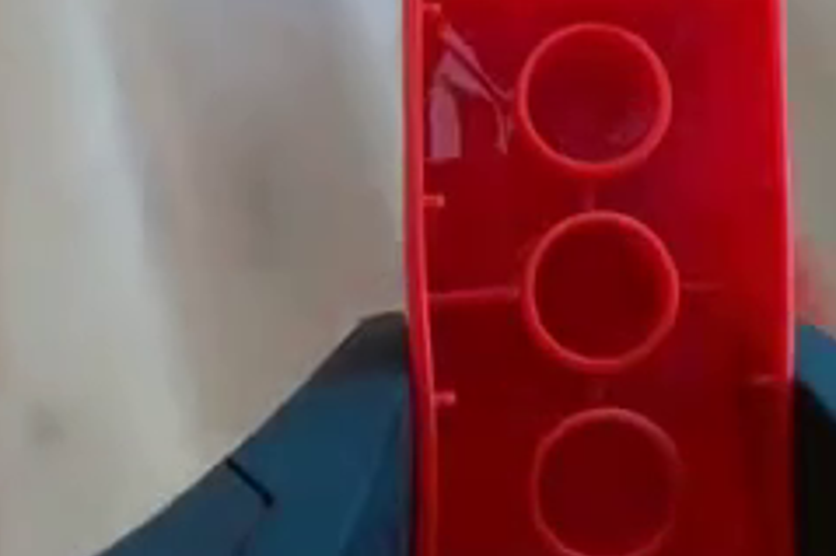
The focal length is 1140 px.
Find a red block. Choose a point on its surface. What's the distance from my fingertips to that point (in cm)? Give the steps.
Where the fingertips would meet: pixel (581, 366), depth ≈ 10.9 cm
Red block: pixel (596, 19), depth ≈ 9.6 cm
Forward = object depth − fingertip depth = 9.6 − 10.9 = -1.3 cm
Right of the fingertips ≈ 0.0 cm
Down from the fingertips ≈ -3.2 cm
Distance = √(forward² + right² + down²) = √((-1.3)² + 0.0² + (-3.2)²) = 3.5 cm
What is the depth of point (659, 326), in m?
0.091
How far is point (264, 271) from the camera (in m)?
0.201
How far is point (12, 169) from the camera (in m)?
0.201
